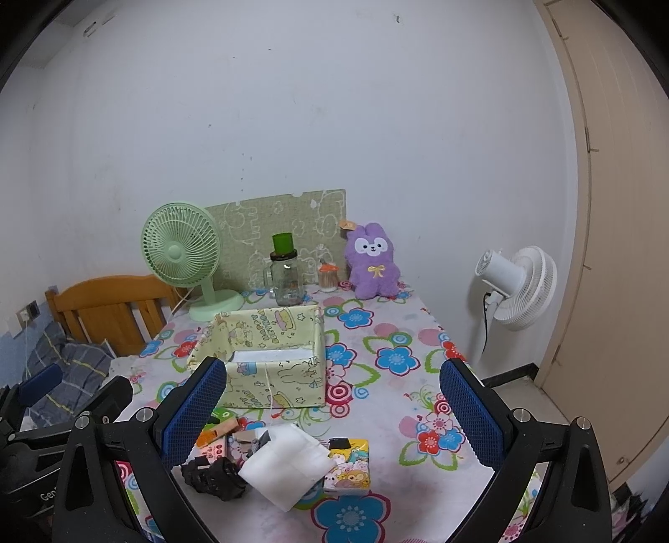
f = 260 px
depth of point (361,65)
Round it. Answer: about 55 centimeters
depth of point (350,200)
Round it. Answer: about 72 centimeters
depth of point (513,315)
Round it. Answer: about 63 centimeters
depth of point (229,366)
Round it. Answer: about 31 centimeters
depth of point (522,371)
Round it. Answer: about 110 centimeters
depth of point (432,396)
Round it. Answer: about 35 centimeters
